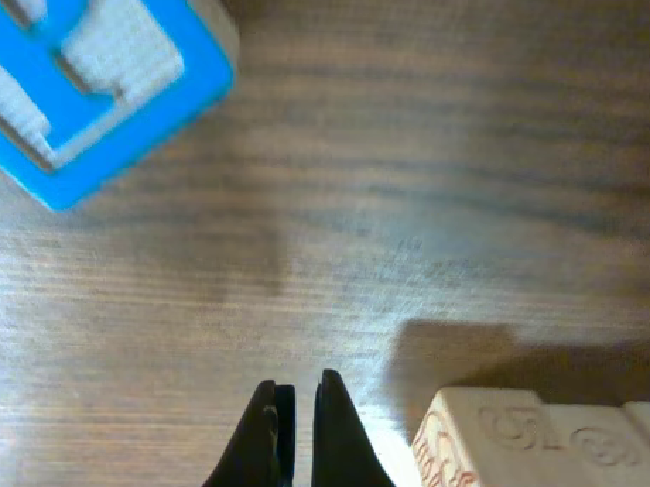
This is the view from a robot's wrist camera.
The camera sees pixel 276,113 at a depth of 9 cm.
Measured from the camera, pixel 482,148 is 10 cm away.
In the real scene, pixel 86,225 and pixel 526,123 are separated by 9 cm, point to point.
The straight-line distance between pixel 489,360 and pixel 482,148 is 6 cm.
